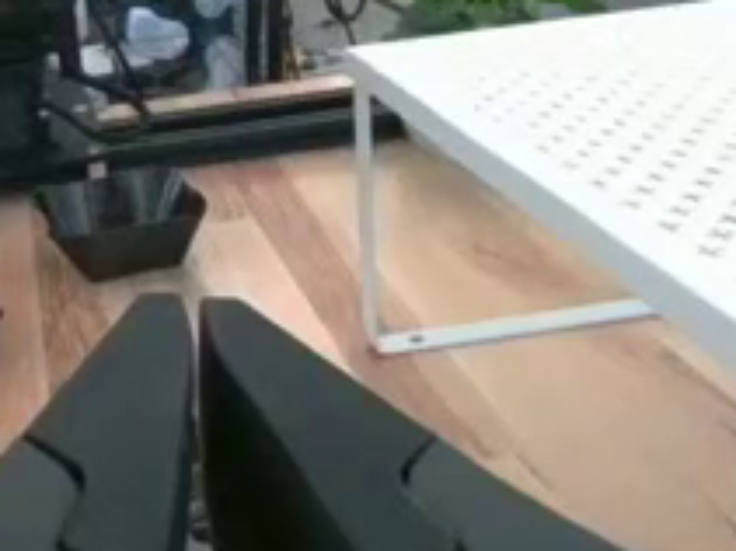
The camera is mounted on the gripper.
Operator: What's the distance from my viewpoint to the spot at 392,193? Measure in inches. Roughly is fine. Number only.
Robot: 27
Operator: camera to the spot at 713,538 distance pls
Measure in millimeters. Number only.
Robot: 410
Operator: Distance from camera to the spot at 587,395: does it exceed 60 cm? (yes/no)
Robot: No.
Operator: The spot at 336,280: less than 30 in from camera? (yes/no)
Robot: Yes.
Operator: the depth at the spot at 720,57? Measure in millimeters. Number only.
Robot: 421
